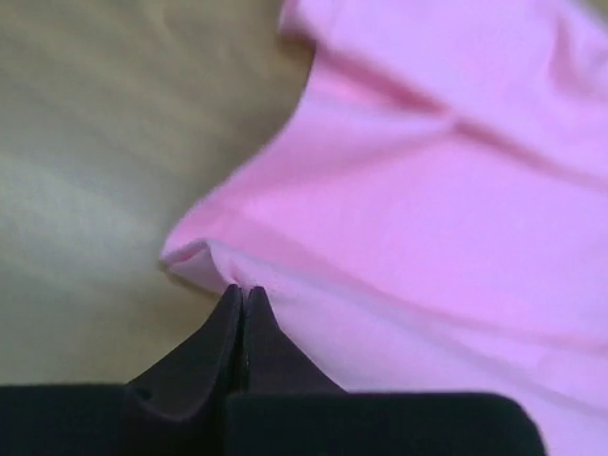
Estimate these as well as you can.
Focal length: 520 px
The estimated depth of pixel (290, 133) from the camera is 23 cm.
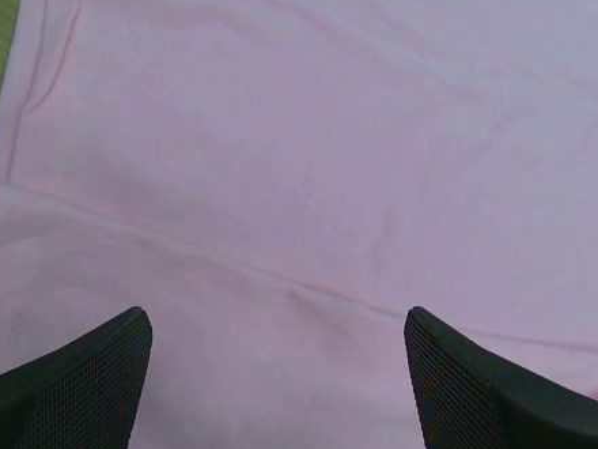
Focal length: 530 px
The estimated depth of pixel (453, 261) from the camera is 28 cm.
